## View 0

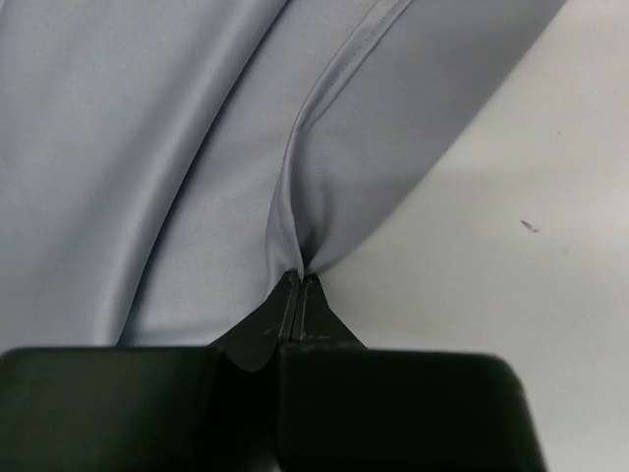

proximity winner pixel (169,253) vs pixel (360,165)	pixel (360,165)
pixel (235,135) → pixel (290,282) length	8 cm
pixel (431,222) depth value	15 cm
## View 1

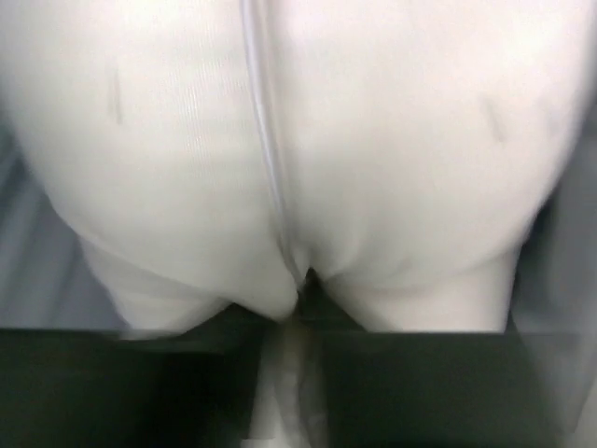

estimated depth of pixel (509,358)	3 cm
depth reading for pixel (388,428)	3 cm
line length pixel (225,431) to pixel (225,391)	1 cm
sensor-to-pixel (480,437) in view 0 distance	3 cm
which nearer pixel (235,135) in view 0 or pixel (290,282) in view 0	pixel (290,282) in view 0
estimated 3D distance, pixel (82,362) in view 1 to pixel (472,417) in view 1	3 cm
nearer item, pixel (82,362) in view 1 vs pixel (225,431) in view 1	pixel (82,362) in view 1
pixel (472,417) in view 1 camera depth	3 cm
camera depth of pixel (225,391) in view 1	5 cm
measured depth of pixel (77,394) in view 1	3 cm
